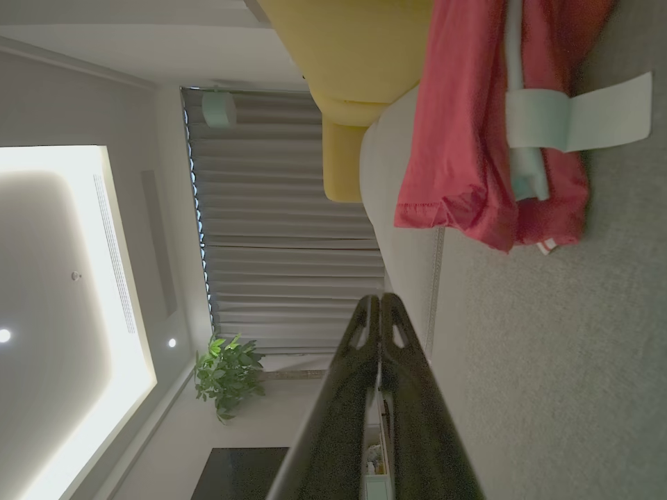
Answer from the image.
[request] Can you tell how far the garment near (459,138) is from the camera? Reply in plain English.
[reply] Approximately 0.17 m.
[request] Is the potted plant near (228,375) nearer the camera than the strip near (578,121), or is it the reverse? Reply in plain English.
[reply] It looks like the strip is nearer.
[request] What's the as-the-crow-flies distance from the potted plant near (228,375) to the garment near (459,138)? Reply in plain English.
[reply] approx 3.58 m
